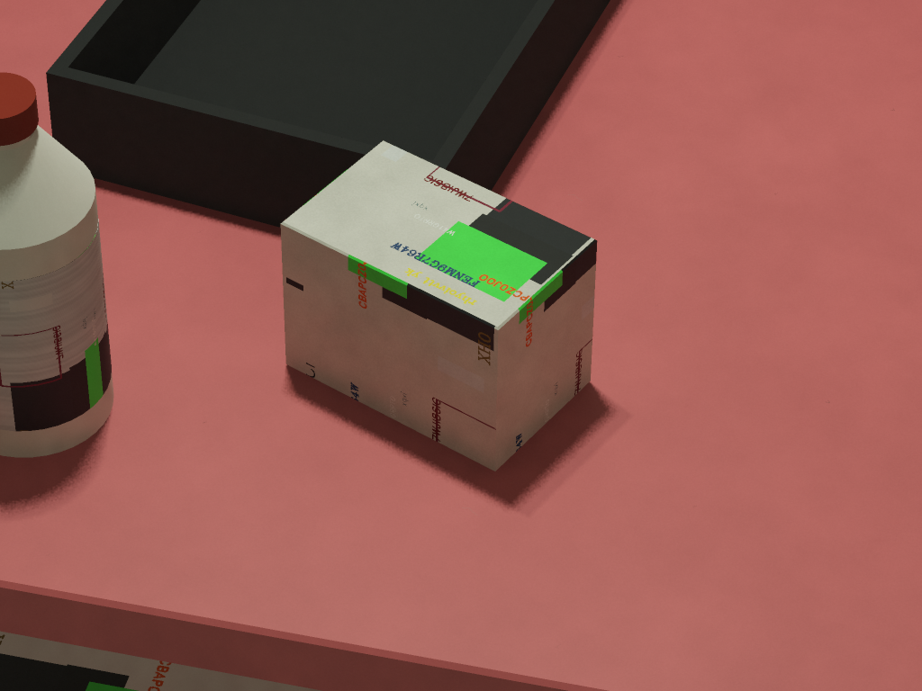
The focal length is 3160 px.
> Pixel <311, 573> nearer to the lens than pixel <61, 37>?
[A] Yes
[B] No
A
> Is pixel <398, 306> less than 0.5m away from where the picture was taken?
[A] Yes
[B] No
B
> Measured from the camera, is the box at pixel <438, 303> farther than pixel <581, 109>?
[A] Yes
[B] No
B
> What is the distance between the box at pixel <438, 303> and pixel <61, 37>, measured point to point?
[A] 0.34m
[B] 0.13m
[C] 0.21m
A
